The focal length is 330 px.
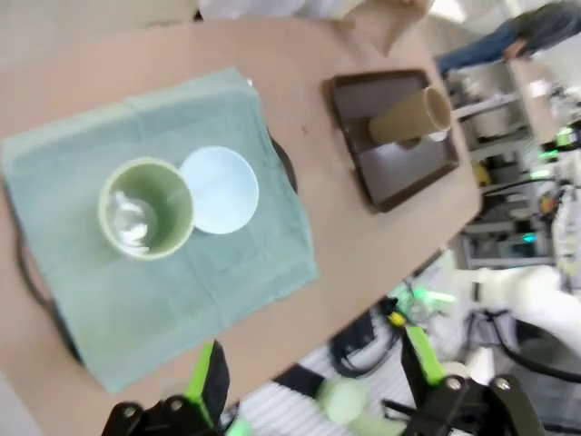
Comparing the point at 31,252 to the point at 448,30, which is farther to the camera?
the point at 448,30

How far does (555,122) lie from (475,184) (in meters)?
1.902

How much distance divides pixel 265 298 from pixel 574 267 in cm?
222.3

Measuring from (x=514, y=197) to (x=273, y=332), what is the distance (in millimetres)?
2608

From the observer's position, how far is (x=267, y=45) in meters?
0.542

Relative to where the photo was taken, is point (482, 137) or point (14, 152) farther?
point (482, 137)

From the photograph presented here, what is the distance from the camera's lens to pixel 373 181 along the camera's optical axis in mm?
650

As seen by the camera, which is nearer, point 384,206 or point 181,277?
point 181,277

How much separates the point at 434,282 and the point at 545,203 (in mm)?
1551

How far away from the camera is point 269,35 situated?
545mm

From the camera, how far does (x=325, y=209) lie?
583 millimetres

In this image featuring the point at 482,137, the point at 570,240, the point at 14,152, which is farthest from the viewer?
the point at 482,137

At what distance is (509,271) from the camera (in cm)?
77.3

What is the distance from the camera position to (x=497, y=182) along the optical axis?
2.389 metres

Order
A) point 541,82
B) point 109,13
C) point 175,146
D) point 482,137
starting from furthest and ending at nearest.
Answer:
point 482,137, point 541,82, point 109,13, point 175,146

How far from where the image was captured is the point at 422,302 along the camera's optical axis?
916mm

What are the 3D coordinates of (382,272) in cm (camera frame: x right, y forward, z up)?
(18.9, 64.8, -9.9)

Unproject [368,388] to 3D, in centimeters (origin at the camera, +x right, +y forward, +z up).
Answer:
(21.2, 79.8, -44.4)

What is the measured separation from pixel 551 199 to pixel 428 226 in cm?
182.3

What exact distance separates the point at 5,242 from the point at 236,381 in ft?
1.290

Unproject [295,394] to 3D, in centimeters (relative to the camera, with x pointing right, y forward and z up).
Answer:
(1.4, 67.9, -38.7)

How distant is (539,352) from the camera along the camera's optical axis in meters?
2.693

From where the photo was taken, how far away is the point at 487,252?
8.859ft
